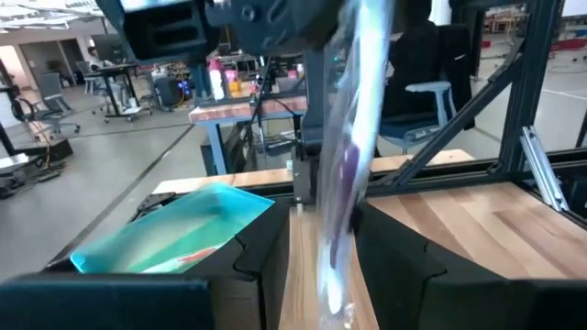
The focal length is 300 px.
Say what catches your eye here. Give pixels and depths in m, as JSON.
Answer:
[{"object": "wrapped toothbrush", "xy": [353, 174], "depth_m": 0.084}]

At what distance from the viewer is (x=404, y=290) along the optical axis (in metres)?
0.068

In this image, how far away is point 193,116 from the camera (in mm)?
1560

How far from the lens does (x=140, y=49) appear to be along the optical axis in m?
0.136

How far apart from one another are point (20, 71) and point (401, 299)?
20.127 feet

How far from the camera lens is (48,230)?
91.73 inches

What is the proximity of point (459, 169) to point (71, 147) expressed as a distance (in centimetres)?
524.9

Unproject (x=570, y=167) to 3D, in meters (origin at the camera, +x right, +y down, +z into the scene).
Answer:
(0.528, 0.000, 0.563)

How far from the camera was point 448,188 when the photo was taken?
22.86 inches

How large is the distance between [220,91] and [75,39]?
15.689ft

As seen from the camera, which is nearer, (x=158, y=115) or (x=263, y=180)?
(x=263, y=180)

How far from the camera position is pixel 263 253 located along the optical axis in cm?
6.7

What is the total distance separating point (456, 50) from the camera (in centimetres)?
177.9

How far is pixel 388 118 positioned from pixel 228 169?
112.5cm

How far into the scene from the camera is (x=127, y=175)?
3.193m

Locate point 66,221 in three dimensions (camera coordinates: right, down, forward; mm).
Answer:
(-1887, 445, 2422)

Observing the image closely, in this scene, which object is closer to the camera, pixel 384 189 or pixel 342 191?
pixel 342 191

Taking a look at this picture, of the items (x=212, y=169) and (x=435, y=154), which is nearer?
(x=435, y=154)
